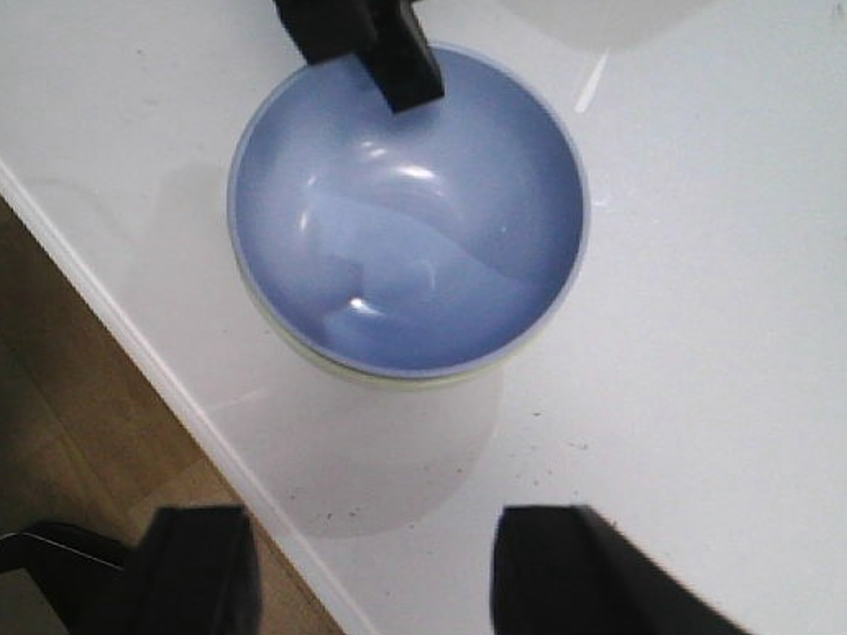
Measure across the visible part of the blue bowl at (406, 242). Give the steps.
Physical span ≈ 13.7 cm
Edges: (232, 235), (583, 197)
Span in pixels = √((583 - 232)² + (235 - 197)²) = 353 px
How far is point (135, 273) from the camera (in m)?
0.380
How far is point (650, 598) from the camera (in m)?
0.085
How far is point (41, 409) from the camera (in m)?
1.268
